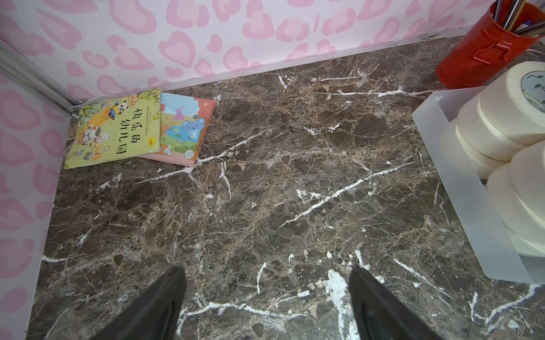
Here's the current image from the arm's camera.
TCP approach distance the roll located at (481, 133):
8.9 in
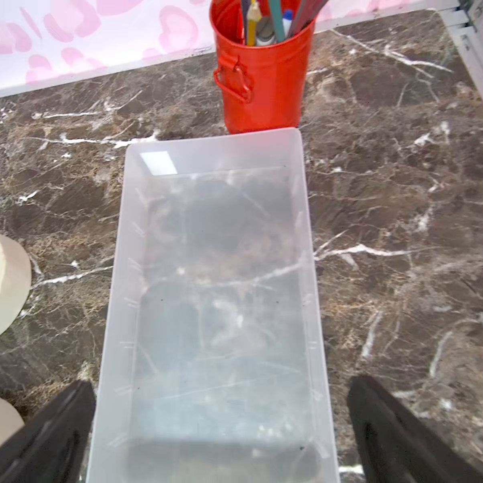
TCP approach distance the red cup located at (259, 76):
8.3 in
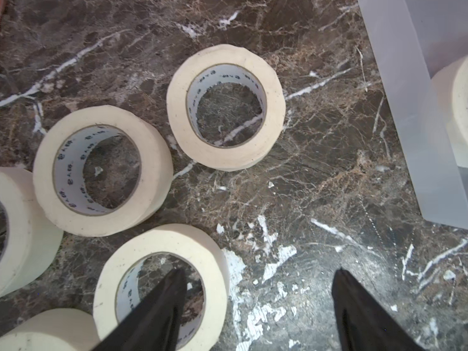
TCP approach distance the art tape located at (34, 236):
3.2 in
